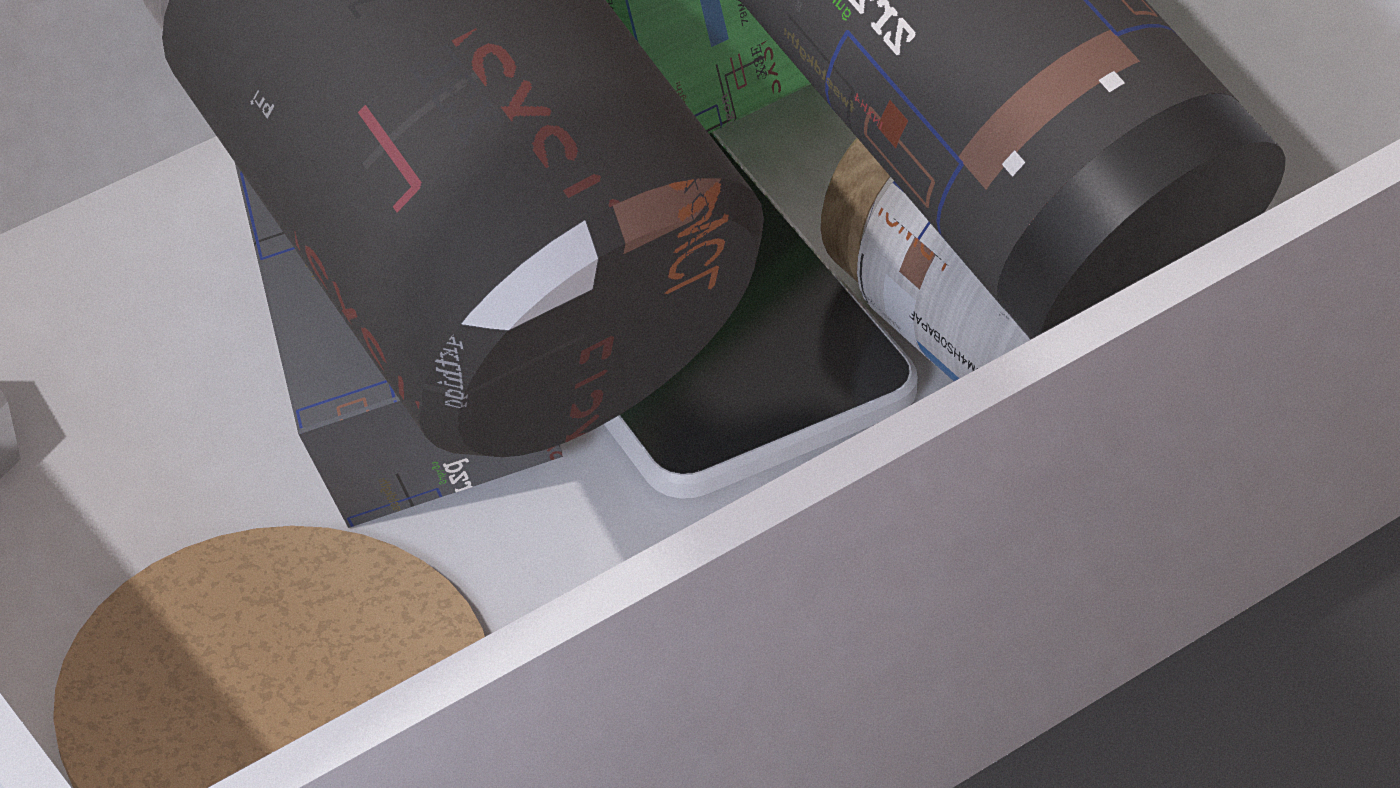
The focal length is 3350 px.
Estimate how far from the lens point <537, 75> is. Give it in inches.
Around 27.7 inches

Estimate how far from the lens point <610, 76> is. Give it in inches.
Around 28.0 inches

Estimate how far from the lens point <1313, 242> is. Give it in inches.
Around 27.8 inches

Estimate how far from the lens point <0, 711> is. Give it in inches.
Around 24.3 inches

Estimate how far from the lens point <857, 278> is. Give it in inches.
Around 33.0 inches

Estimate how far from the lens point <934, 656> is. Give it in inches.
Around 28.1 inches

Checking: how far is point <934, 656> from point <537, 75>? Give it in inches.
Around 5.9 inches

